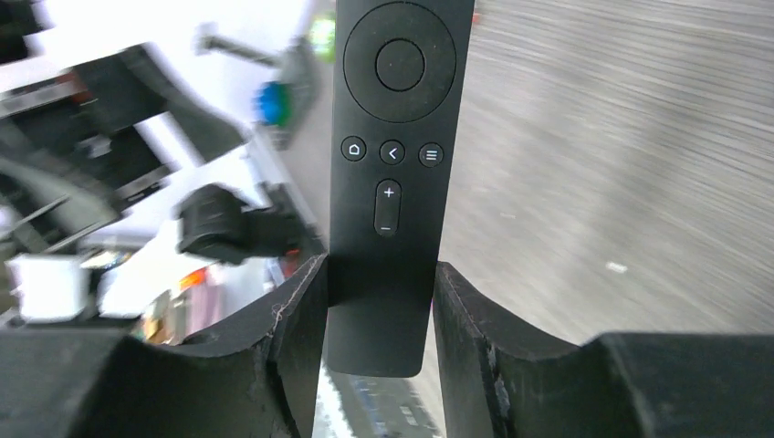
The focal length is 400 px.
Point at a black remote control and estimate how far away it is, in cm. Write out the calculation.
Position in the image: (393, 137)
Edges: (332, 183), (447, 189)
Size in pixels = sqrt((447 - 332)^2 + (189 - 183)^2) = 115 px
Real size: about 3.7 cm
Depth = focal length * real size / size in pixels = 400 * 3.7 / 115 = 12.9 cm
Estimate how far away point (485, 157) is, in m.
0.307
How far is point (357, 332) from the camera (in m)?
0.147
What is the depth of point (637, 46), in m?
0.227
